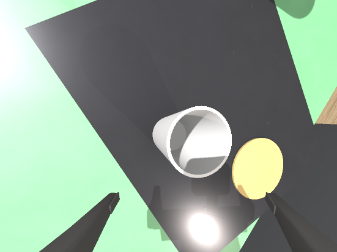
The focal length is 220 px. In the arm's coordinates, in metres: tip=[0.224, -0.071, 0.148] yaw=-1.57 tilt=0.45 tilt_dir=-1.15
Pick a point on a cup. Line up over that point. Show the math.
Cup: at (195, 140)
Going straight down, the gripper lands at: (147, 158)
Error right in the image ≈ 0.053 m
Error up in the image ≈ 0.022 m
Image right, in the arm's axes = (cos(yaw), sin(yaw)) = (cos(-1.57), sin(-1.57)) = (0.001, -1.000)
Image up, in the arm's axes = (-sin(yaw), cos(yaw)) = (1.000, 0.001)
Move = error right × image right + error up × image up = 0.053 × (0.001, -1.000) + 0.022 × (1.000, 0.001) = (0.022, -0.053) m
Goal = tip + move = (0.224, -0.071) + (0.022, -0.053) = (0.246, -0.124) m
Length of the move = √(0.022² + (-0.053)²) = 0.057 m
Lined up to begin with (within 0.02 m)? 0.057 ≥ 0.02, so no
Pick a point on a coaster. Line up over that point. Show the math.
Coaster: at (257, 168)
Going straight down, the gripper lands at: (147, 158)
Error right in the image ≈ 0.172 m
Error up in the image ≈ -0.030 m
Image right, in the arm's axes = (cos(yaw), sin(yaw)) = (cos(-1.57), sin(-1.57)) = (0.001, -1.000)
Image up, in the arm's axes = (-sin(yaw), cos(yaw)) = (1.000, 0.001)
Move = error right × image right + error up × image up = 0.172 × (0.001, -1.000) + (-0.030) × (1.000, 0.001) = (-0.030, -0.172) m
Goal = tip + move = (0.224, -0.071) + (-0.030, -0.172) = (0.194, -0.243) m
Length of the move = √((-0.030)² + (-0.172)²) = 0.175 m
Lined up to begin with (within 0.02 m)? 0.175 ≥ 0.02, so no
